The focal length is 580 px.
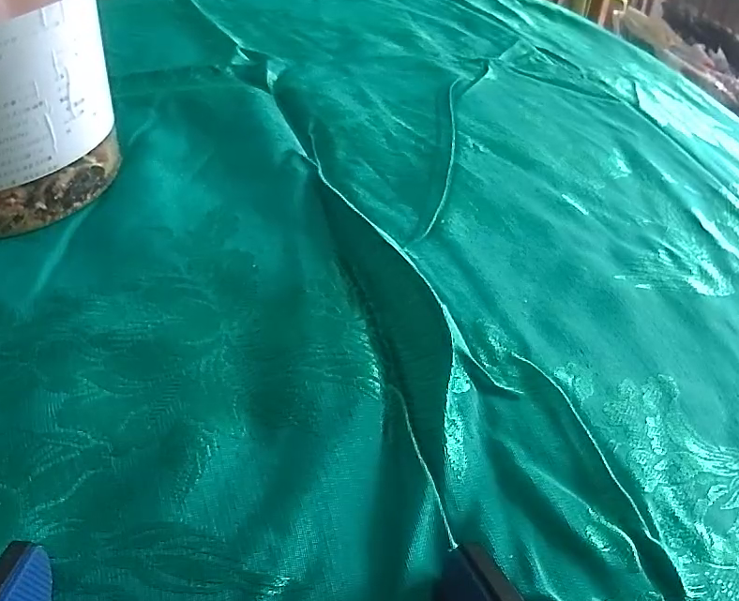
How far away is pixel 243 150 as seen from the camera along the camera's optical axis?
230mm

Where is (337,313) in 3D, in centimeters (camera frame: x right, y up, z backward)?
(-0.9, -0.4, -16.7)

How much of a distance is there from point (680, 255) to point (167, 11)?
384 millimetres

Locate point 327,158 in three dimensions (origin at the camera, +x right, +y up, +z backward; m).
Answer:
(-0.015, 0.058, -0.234)

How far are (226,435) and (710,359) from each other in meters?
0.171

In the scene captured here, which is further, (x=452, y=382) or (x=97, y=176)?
(x=97, y=176)

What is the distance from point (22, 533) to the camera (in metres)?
0.104

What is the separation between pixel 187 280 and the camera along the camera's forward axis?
170 millimetres

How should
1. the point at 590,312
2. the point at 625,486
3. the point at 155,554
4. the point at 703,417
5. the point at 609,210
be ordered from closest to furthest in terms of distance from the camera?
1. the point at 155,554
2. the point at 625,486
3. the point at 703,417
4. the point at 590,312
5. the point at 609,210

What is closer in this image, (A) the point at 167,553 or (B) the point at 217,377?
(A) the point at 167,553

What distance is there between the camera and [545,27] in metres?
0.505

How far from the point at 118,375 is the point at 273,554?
0.064m

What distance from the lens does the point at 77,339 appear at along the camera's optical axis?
0.484ft

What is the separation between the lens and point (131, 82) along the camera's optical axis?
0.919 ft

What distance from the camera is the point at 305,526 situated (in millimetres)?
119

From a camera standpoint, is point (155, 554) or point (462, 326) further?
point (462, 326)

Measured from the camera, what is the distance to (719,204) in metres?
0.285

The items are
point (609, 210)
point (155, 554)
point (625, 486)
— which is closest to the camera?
point (155, 554)

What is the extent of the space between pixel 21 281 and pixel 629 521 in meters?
0.193

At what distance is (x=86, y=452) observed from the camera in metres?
0.122

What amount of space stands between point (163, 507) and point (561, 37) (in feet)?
1.732

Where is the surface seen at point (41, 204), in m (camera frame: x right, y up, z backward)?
(-0.113, 0.038, -0.181)

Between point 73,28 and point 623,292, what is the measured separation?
21.1 cm
